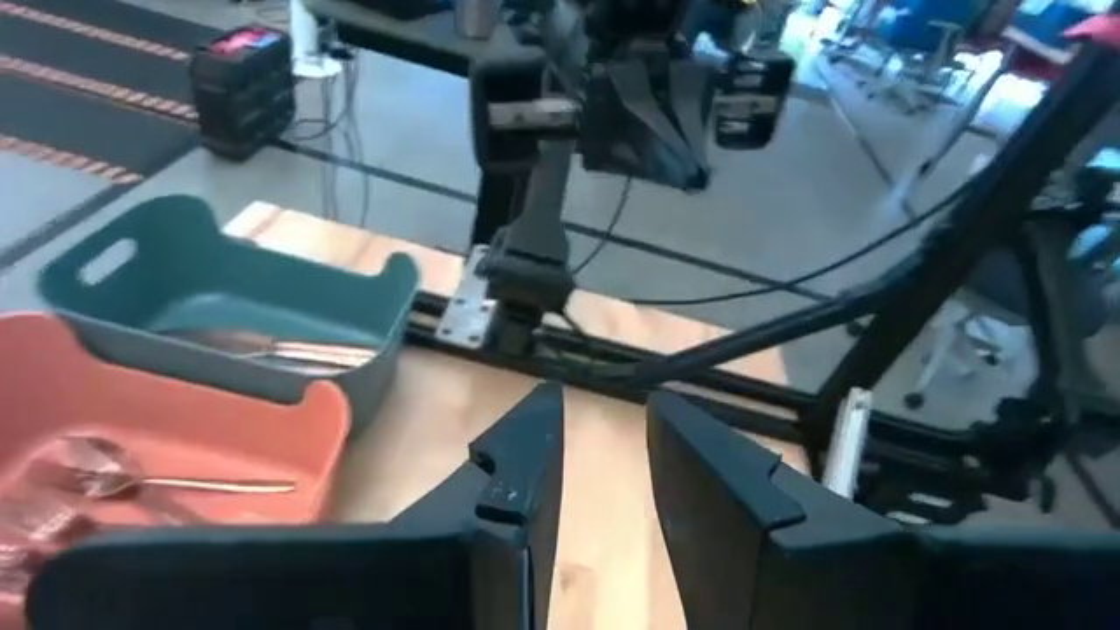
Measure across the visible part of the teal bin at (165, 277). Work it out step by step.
Physical span ≈ 28.7 cm
Edges: (68, 250), (398, 350)
Apparent span = √((398 − 68)² + (350 − 250)²) = 345 px
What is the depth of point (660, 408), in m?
0.10
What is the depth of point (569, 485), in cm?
54.6
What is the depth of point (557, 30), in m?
0.36
